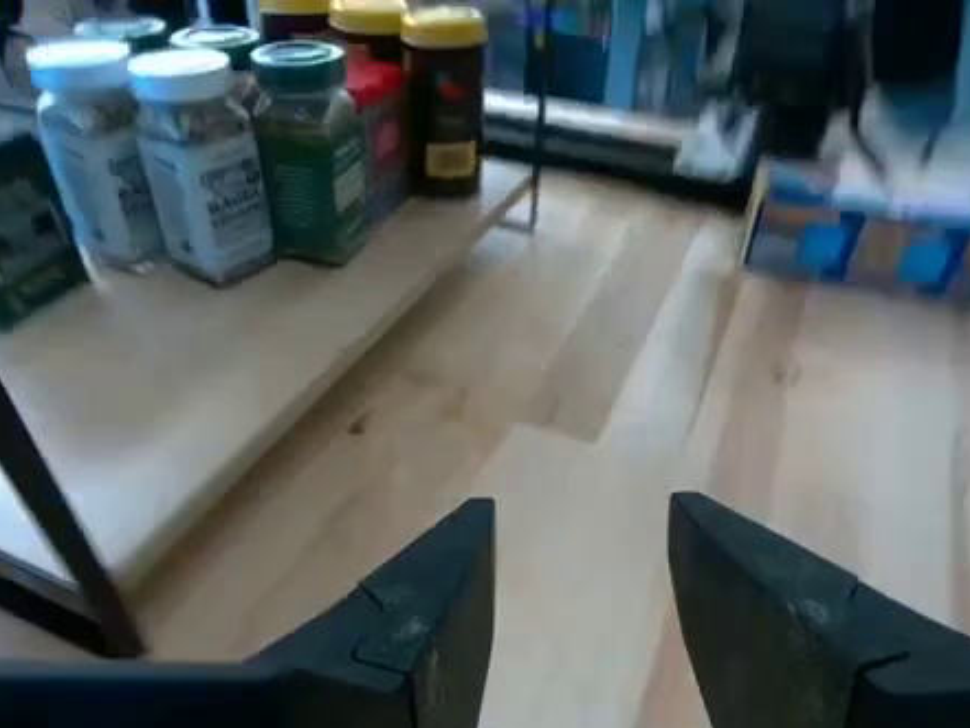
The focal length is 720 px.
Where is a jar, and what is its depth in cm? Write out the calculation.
Location: (194, 124)
Opposite edges: (171, 49), (234, 280)
Size in the image = √((234 - 171)² + (280 - 49)²) = 239 px
Actual size ≈ 11.2 cm
Distance from the camera = focal length · actual size / size in the image = 720 · 11.2 / 239 = 33.7 cm
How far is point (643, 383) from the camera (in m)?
0.411
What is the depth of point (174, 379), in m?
0.323
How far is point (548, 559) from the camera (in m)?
0.310
